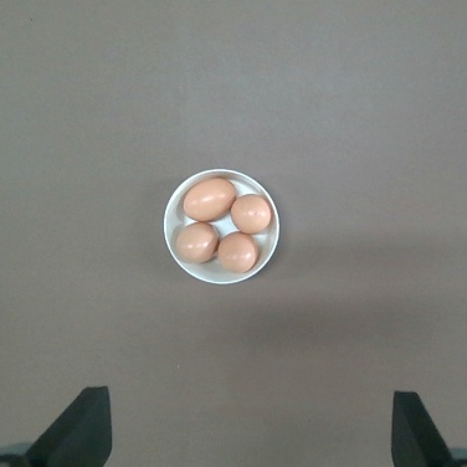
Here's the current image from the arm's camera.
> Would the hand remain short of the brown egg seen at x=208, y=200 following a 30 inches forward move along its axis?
No
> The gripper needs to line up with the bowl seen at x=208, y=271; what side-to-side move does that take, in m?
0.070 metres to the left
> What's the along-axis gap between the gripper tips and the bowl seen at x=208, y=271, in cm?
34.8 centimetres
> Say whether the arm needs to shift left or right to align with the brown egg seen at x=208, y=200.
Left
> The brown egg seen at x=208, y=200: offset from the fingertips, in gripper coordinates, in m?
0.069 metres to the left / 0.047 metres up / 0.345 metres forward
